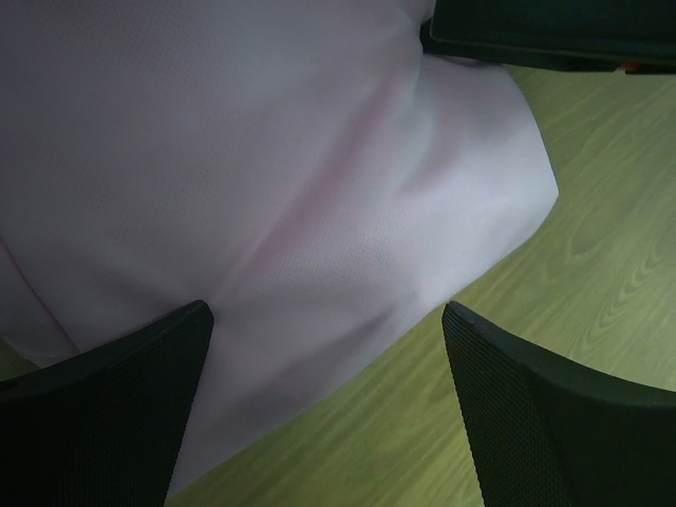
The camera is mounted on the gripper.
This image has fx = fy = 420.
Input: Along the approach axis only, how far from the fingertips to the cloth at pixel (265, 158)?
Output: 3.6 centimetres.
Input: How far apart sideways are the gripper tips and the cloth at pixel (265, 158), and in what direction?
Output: Left by 2.0 centimetres.
